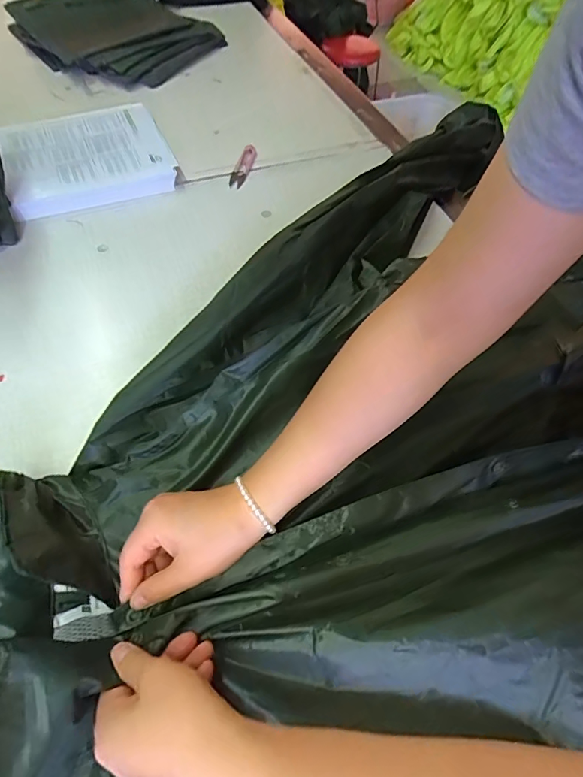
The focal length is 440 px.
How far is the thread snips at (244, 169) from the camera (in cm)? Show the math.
Edges: (253, 145), (231, 188)
Physical size ~ 7.4 cm
Apparent size = sqrt((253 - 231)**2 + (188 - 145)**2) = 48 px
Depth = focal length * physical size / apparent size = 440 * 7.4 / 48 = 67.8 cm
